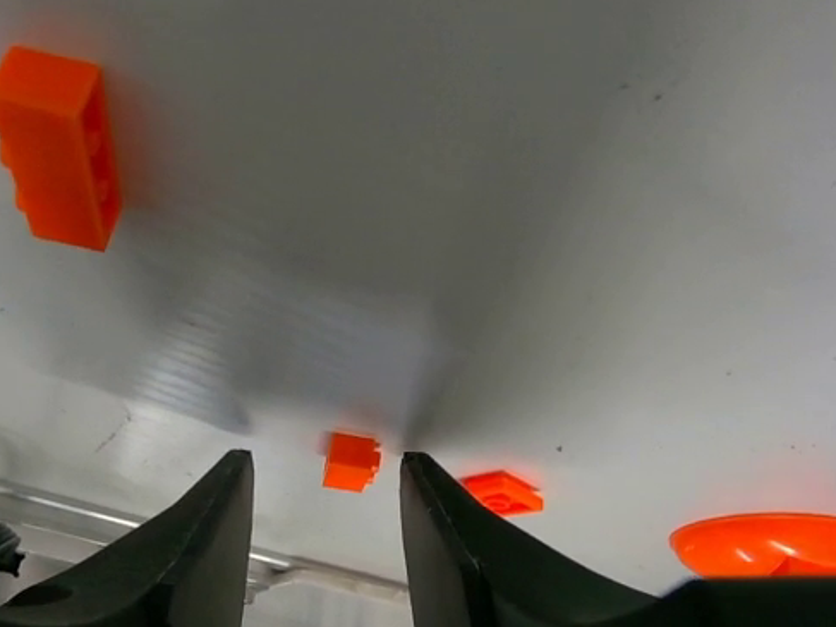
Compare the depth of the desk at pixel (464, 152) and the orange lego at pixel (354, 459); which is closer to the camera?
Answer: The desk
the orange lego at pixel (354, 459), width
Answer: Approximately 0.5 inches
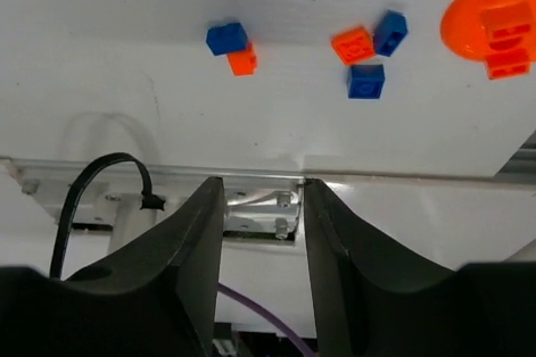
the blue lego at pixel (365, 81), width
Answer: Approximately 0.7 inches
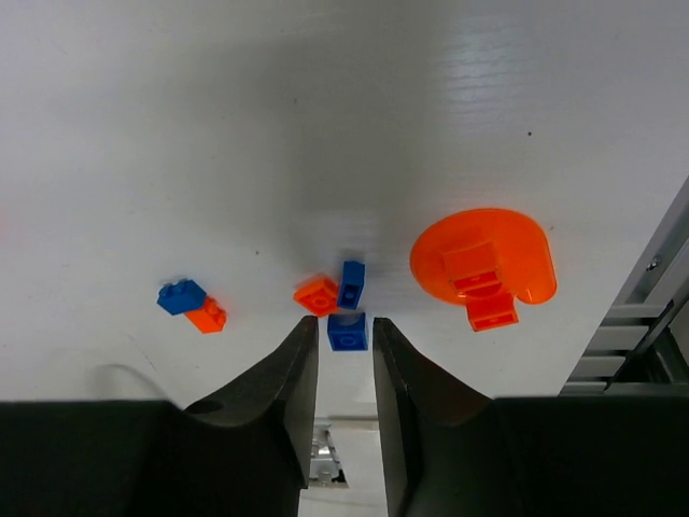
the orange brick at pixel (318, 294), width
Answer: Approximately 0.7 inches
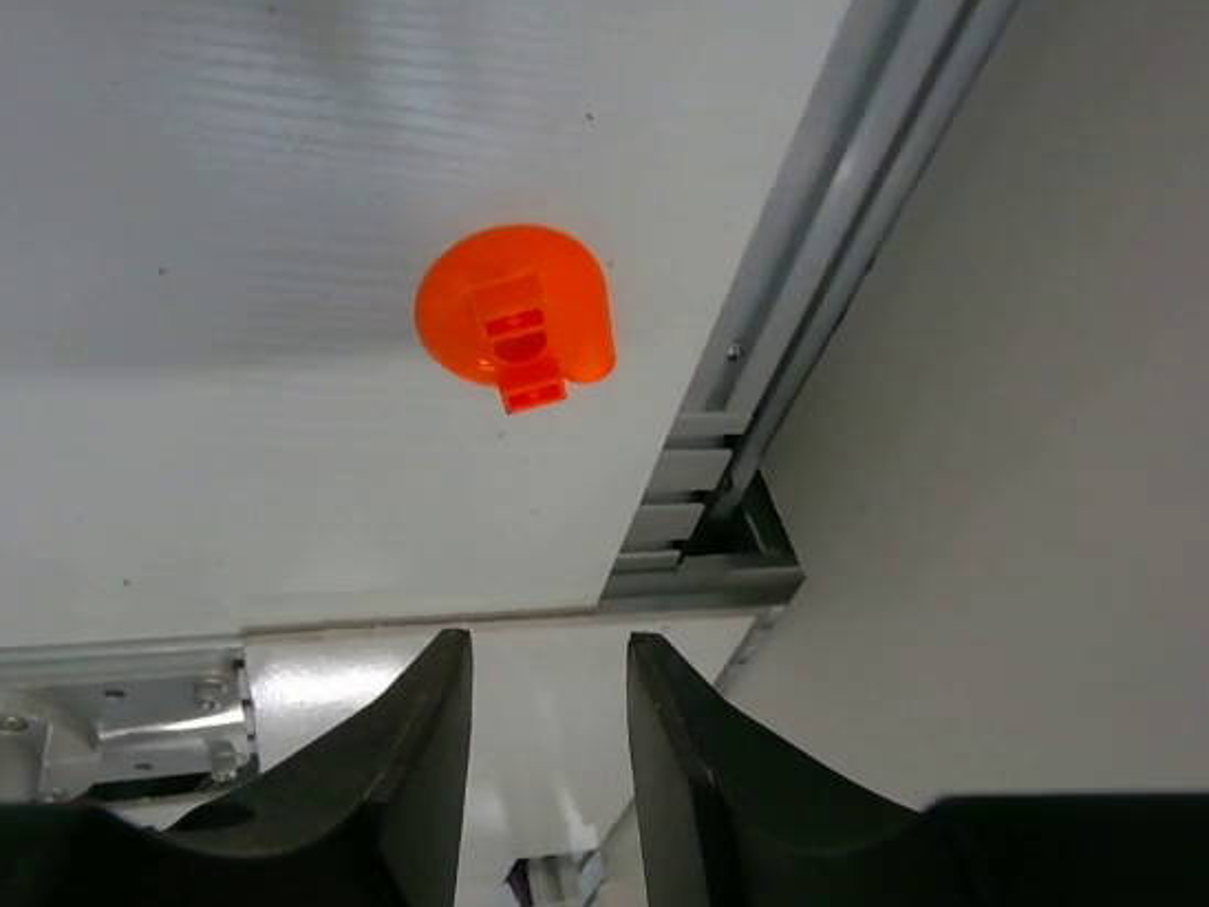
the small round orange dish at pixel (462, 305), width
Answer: Approximately 1.8 inches
